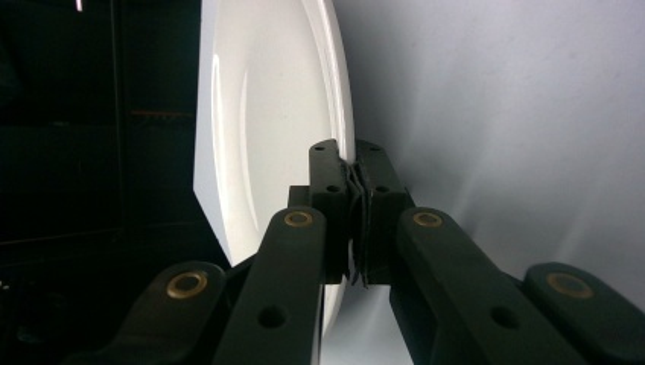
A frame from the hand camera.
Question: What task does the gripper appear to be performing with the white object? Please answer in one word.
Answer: Grasping.

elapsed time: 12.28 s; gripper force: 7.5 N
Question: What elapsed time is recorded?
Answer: The recorded elapsed time is 12.28 s.

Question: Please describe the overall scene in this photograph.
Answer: A black two-fingered gripper extends from the bottom of the view, with its fingertips at the rim of a glossy white dish. A plain pale grey surface fills the right side. The left side is very dark, with few details visible.

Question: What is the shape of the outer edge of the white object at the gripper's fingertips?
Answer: The outer edge of the white object is curved.

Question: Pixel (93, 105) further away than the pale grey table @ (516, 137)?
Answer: yes

